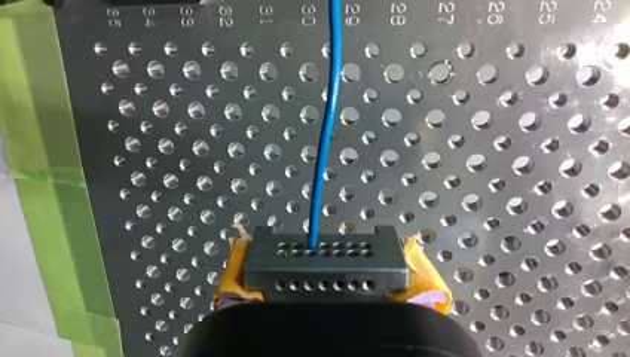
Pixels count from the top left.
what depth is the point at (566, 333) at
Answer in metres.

0.231 m

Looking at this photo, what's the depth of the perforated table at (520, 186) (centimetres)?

20.9 cm

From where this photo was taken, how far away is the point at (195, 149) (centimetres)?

24.0 cm

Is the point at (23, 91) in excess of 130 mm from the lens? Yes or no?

Yes

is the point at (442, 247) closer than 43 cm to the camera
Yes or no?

Yes

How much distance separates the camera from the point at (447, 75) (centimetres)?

20.0 cm

